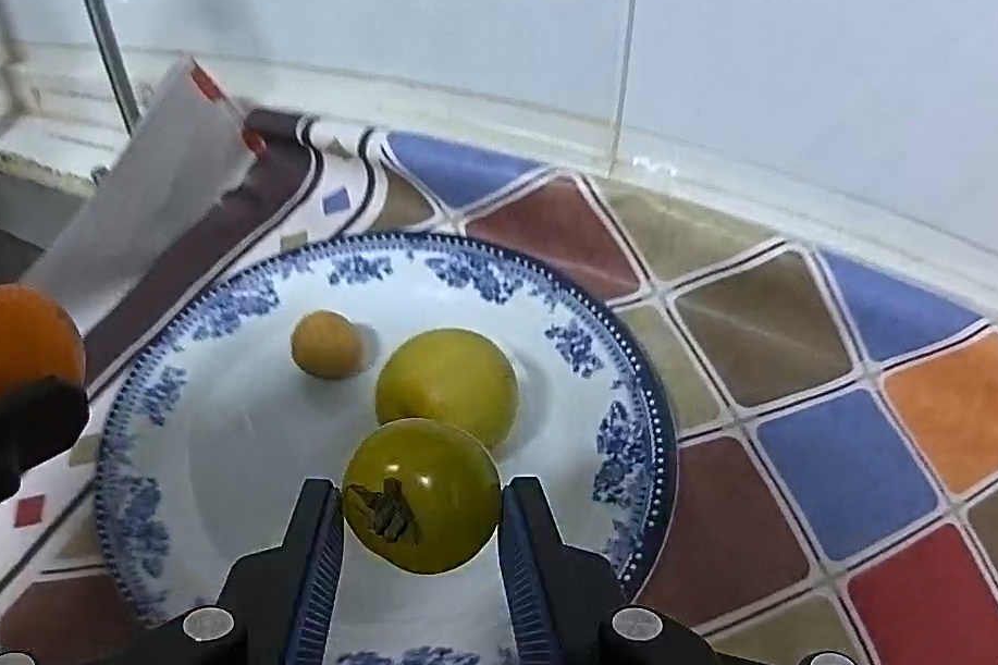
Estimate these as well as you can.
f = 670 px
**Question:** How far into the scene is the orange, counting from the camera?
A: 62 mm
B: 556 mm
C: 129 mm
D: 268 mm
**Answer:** C

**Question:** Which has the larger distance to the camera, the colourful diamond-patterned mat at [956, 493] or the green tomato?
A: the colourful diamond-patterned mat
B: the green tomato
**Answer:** A

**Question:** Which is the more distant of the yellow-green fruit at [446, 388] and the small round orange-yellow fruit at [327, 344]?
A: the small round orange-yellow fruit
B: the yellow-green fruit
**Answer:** A

